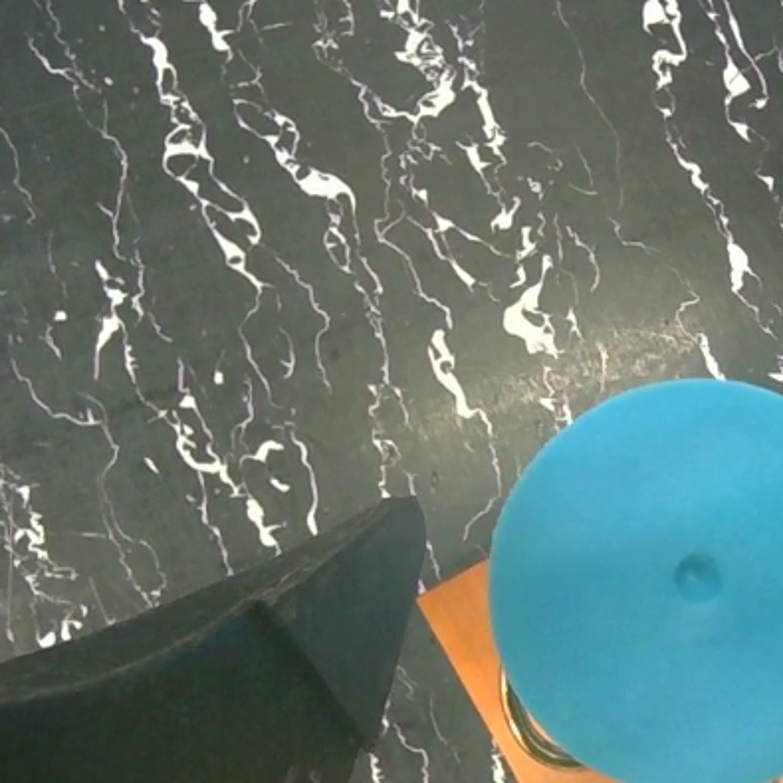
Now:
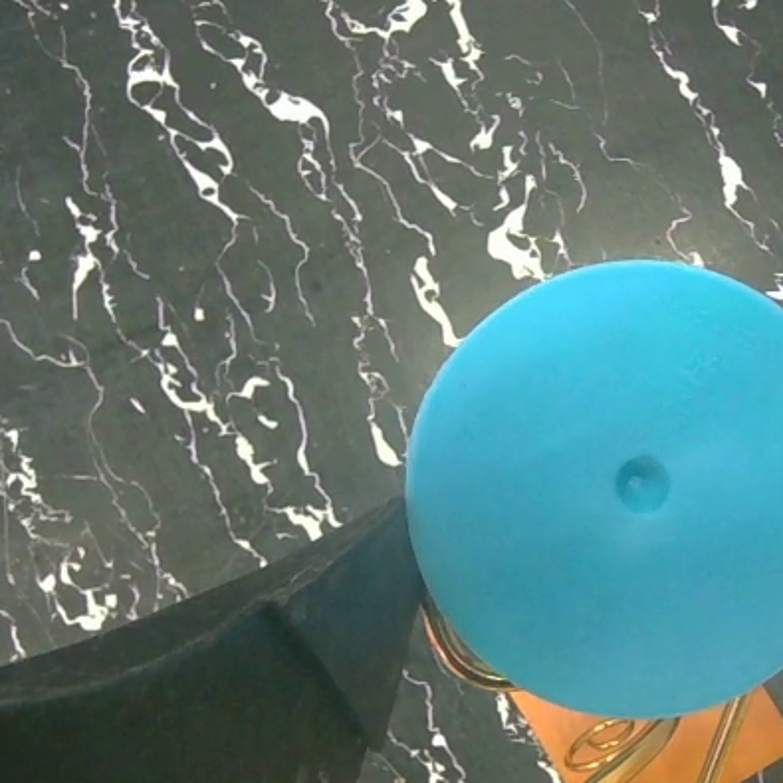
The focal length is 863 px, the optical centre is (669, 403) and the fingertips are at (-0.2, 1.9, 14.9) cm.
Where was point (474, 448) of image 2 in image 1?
[549, 540]
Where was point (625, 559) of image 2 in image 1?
[680, 646]
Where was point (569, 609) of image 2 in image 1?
[629, 690]
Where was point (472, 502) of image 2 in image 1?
[546, 588]
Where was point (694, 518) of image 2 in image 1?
[744, 610]
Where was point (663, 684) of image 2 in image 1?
[712, 763]
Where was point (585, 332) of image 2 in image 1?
[650, 440]
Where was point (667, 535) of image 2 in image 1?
[719, 625]
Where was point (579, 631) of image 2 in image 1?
[639, 711]
